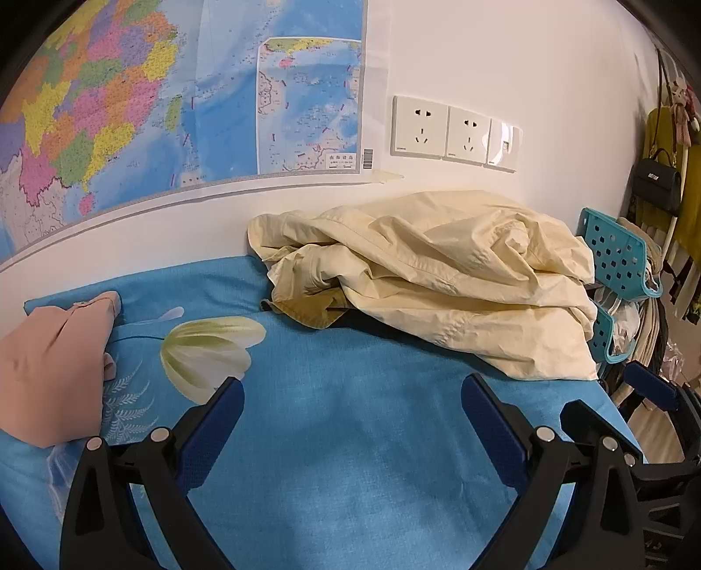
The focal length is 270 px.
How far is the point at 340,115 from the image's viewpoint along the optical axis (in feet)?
0.989

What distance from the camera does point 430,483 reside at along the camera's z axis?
16.3 cm

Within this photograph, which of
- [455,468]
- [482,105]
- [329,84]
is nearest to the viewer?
[455,468]

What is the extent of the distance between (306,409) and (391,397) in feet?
0.249

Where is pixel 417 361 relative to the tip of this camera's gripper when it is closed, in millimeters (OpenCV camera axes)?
(67, 24, 134)

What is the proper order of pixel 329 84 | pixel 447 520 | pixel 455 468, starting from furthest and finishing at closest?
pixel 329 84, pixel 455 468, pixel 447 520

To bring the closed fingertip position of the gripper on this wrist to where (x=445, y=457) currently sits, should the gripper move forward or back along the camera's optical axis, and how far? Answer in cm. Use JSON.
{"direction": "forward", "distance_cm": 5.0}

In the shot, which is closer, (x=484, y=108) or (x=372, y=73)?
(x=372, y=73)

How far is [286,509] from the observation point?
14.4cm

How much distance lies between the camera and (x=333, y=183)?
358 millimetres

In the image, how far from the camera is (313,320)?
0.854 ft

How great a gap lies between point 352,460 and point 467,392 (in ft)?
0.409

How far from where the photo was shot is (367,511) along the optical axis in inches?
5.79

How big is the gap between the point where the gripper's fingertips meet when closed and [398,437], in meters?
0.107

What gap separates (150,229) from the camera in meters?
0.304

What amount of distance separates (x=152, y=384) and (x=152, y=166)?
28.2 centimetres

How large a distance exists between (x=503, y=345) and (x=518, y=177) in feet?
1.359

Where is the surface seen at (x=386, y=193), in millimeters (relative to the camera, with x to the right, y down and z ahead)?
(53, -171, 388)

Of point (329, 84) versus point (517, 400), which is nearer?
point (517, 400)

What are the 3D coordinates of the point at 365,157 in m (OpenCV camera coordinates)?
(0.020, -0.211, 0.347)

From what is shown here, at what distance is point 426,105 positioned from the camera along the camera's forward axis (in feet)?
1.035

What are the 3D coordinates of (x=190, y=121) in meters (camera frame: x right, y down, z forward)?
(-0.209, -0.238, 0.243)

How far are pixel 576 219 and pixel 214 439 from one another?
0.876 m

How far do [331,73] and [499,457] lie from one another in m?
0.415

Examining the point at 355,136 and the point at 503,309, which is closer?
the point at 503,309

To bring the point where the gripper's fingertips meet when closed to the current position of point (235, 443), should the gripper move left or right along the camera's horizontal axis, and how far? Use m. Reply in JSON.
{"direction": "left", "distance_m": 0.094}

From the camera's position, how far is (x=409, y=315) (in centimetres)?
24.1
